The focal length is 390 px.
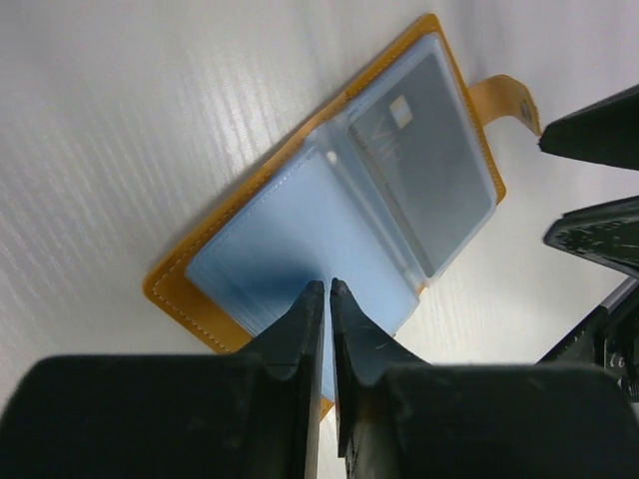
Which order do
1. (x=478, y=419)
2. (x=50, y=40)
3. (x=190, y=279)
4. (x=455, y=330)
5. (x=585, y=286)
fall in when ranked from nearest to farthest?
1. (x=478, y=419)
2. (x=50, y=40)
3. (x=190, y=279)
4. (x=455, y=330)
5. (x=585, y=286)

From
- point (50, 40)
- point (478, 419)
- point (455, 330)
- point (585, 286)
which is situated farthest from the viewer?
point (585, 286)

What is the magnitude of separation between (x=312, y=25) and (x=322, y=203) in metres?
0.064

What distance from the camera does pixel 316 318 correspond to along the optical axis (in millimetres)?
104

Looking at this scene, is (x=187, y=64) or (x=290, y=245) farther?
(x=290, y=245)

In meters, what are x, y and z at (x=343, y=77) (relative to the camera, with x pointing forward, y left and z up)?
(0.150, -0.007, 0.063)

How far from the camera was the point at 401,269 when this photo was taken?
6.92 inches

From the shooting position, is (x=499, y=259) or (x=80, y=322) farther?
(x=499, y=259)

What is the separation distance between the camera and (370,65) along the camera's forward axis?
155mm

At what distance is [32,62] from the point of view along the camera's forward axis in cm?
10.0

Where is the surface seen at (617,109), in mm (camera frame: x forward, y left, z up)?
(153, -116, 52)

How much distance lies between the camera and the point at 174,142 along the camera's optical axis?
0.122m

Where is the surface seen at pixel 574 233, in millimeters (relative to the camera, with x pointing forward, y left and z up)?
(131, -85, 2)

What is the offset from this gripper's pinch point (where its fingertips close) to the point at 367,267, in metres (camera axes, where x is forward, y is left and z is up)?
(0.015, -0.017, 0.007)

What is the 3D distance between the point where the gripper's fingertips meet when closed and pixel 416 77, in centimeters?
9.2

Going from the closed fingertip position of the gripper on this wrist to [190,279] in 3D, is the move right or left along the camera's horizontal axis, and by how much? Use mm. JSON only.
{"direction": "left", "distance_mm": 46}

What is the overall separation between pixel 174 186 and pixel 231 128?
0.089 ft

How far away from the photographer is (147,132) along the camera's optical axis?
0.387 ft

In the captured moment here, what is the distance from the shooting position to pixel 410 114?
157 mm

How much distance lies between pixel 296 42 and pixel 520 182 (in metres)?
0.158

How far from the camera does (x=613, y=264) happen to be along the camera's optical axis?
0.444 ft

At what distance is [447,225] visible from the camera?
18.5cm

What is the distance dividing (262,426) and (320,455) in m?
0.168

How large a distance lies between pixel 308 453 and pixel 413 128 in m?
0.129

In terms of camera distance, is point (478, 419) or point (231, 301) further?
point (231, 301)

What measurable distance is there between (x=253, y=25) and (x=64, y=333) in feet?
0.375

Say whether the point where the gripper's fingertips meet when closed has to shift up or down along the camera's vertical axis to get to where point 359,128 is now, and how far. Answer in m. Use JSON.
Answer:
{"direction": "up", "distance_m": 0.061}
